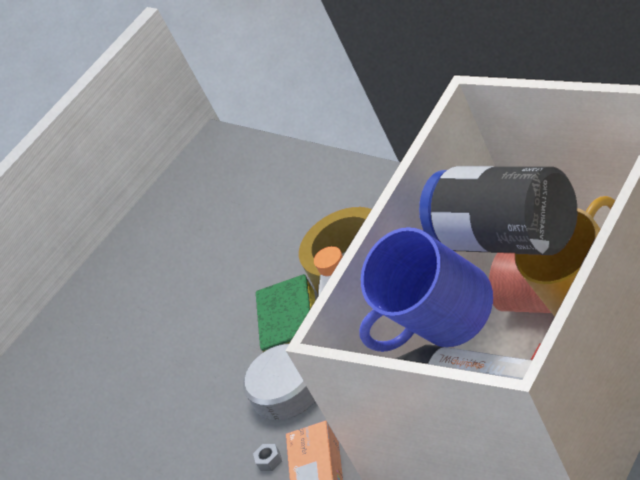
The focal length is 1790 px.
From the jar at (x=500, y=209) to the sponge at (x=283, y=310) it is 40 cm.
In camera coordinates, the spot at (x=445, y=224) has a depth of 174 cm.
From the spot at (x=503, y=104) to the nut at (x=265, y=453) it is 45 cm.
